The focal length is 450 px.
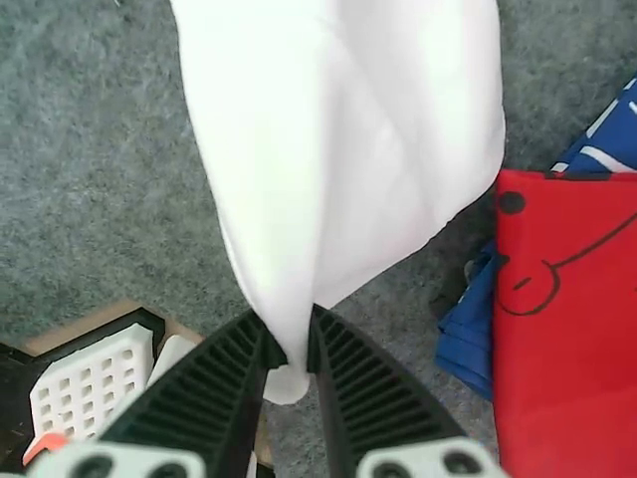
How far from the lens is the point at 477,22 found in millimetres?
167

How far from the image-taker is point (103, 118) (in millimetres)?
190

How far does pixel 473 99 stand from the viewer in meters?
0.168

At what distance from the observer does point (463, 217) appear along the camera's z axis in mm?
219

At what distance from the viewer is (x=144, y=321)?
0.219m

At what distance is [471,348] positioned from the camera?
194 millimetres

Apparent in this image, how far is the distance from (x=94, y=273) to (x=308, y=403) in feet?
0.415

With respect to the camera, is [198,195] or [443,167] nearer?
[443,167]

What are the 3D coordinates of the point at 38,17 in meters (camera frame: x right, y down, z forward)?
(-0.115, -0.088, 0.176)

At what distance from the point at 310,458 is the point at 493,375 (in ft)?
0.386

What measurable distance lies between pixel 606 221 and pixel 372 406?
0.136 meters

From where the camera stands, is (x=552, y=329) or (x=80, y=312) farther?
(x=80, y=312)

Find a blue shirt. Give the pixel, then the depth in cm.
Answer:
[472, 345], 19.5 cm

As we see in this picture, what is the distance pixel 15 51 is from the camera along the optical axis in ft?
0.586

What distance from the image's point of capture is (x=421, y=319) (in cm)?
23.4

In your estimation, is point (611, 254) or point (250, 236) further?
point (611, 254)

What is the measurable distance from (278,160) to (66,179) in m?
0.118

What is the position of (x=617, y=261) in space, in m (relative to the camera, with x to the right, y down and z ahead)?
(0.117, 0.009, 0.182)

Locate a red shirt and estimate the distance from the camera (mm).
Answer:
[566,320], 187 mm
